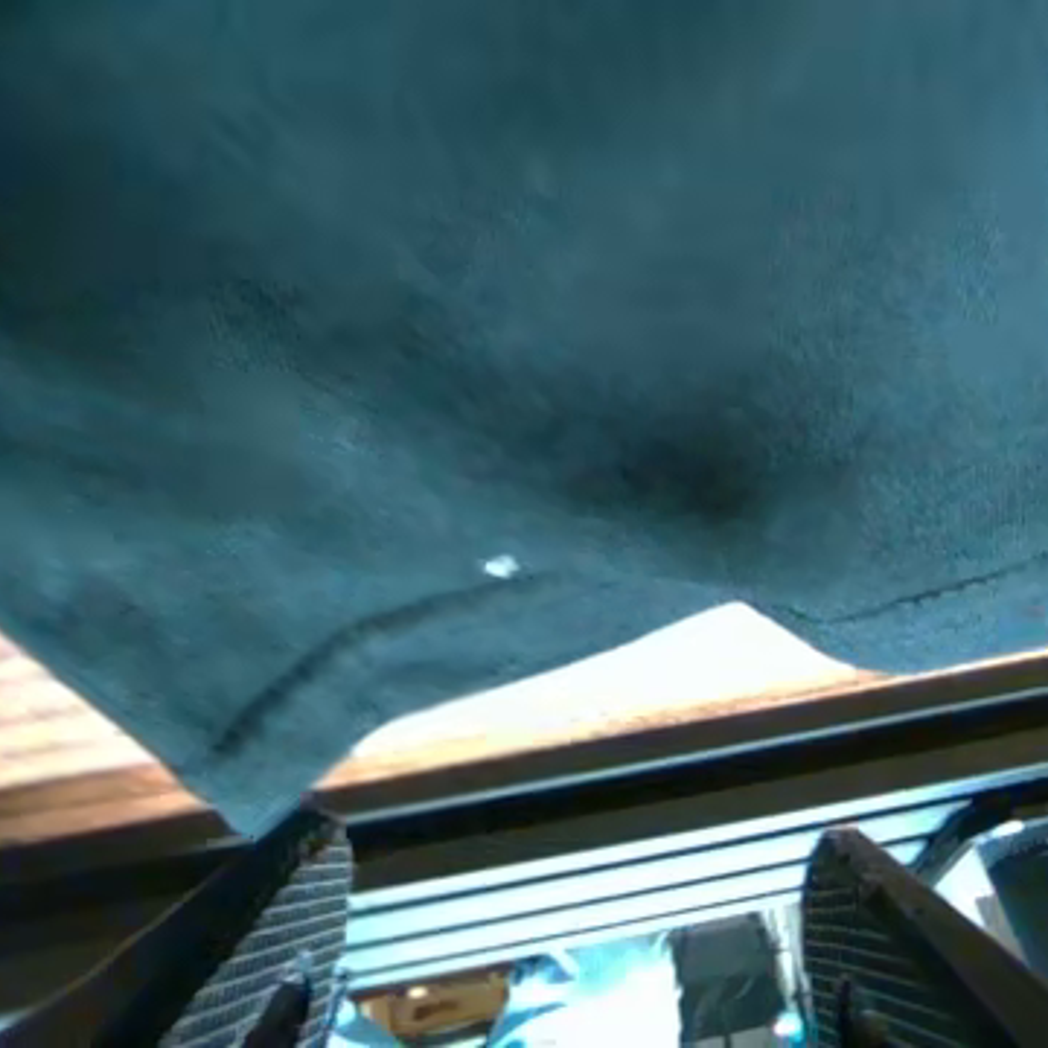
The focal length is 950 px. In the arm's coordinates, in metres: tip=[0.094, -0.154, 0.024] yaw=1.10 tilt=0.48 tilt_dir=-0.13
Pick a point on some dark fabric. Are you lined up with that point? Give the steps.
Dark fabric: pixel (266, 307)
Going straight down, the gripper lands at: (527, 582)
Error right in the image ≈ -0.020 m
Error up in the image ≈ 0.044 m
Image right, in the arm's axes = (cos(yaw), sin(yaw)) = (cos(1.10), sin(1.10)) = (0.454, 0.891)
Image up, in the arm's axes = (-sin(yaw), cos(yaw)) = (-0.891, 0.454)
Move = error right · image right + error up · image up = -0.020 · (0.454, 0.891) + 0.044 · (-0.891, 0.454) = (-0.048, 0.002) m
Target = tip + move = (0.094, -0.154) + (-0.048, 0.002) = (0.046, -0.152) m
Length of the move = √((-0.048)² + 0.002²) = 0.048 m
Lined up (within 0.02 m)? 0.048 ≥ 0.02, so no
